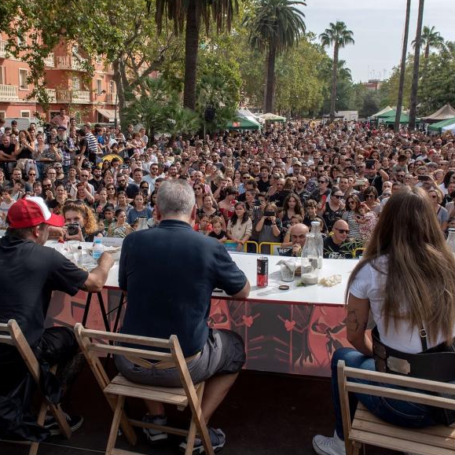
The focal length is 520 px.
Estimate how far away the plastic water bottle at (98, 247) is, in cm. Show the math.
Edges: (99, 236), (97, 260)
Actual span ~ 18.9 cm
Span in pixels = sqrt((99 - 97)**2 + (260 - 236)**2) = 24 px
Depth = focal length * actual span / span in pixels = 520 * 18.9 / 24 = 409.5 cm
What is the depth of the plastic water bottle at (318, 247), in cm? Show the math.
Edges: (315, 220), (320, 269)
Actual span ~ 34.9 cm
Span in pixels = sqrt((320 - 315)**2 + (269 - 220)**2) = 49 px
Depth = focal length * actual span / span in pixels = 520 * 34.9 / 49 = 370.4 cm
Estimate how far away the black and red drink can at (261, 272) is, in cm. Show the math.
Edges: (262, 256), (262, 288)
Actual span ~ 20.6 cm
Span in pixels = 288 - 256 = 32 px
Depth = focal length * actual span / span in pixels = 520 * 20.6 / 32 = 334.8 cm
